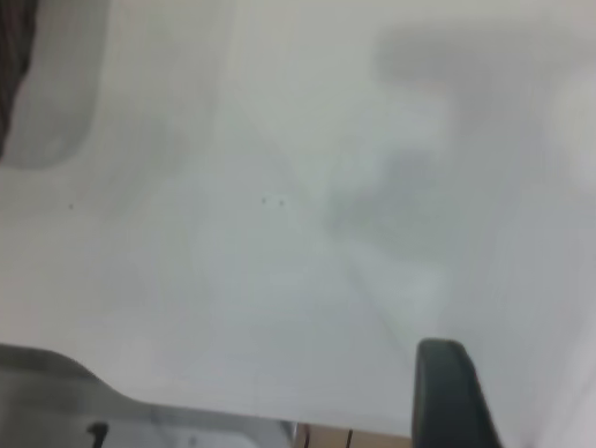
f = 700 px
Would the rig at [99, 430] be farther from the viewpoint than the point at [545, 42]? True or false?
True.
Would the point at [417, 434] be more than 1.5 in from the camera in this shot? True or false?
True.
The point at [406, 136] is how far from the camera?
It's 37.0 cm away.
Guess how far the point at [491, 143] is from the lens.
About 36.9 cm.
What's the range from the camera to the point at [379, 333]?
39.4 cm, roughly.
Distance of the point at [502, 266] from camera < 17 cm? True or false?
False.
